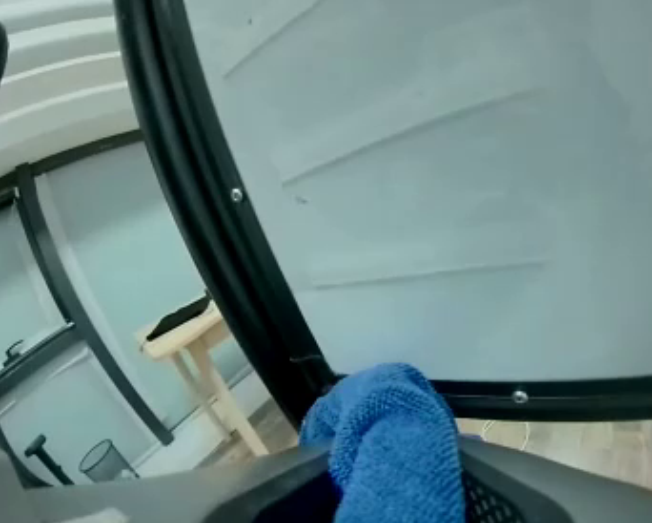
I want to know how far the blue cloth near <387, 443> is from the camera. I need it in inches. roughly 2.7 in
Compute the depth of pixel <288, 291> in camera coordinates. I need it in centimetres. roughly 11.9 cm
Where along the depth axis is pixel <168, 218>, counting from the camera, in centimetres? roughly 162.3 cm
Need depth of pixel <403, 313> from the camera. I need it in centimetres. roughly 9.4 cm
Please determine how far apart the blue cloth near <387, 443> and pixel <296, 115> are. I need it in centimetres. roughly 10.2 cm
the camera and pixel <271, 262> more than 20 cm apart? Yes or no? no
